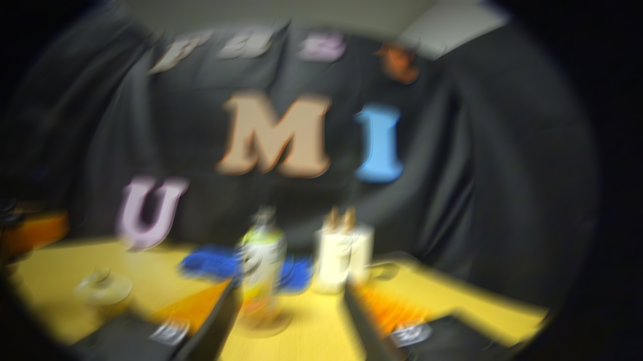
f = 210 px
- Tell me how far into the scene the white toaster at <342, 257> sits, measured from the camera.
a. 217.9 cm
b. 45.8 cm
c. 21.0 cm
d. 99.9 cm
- b
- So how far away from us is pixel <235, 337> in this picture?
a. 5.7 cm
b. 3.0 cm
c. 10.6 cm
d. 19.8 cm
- d
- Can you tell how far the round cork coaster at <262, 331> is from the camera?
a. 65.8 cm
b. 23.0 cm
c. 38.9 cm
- b
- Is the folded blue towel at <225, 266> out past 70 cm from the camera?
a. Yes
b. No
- b
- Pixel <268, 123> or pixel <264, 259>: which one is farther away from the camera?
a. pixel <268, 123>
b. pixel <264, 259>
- a
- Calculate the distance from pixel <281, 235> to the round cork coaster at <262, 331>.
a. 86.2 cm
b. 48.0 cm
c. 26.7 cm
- b
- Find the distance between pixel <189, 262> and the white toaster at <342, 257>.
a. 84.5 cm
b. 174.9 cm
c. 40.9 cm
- c
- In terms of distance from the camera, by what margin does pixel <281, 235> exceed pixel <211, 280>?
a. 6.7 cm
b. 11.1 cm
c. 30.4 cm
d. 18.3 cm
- c
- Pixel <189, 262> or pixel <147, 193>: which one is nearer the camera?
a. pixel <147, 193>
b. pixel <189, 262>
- b
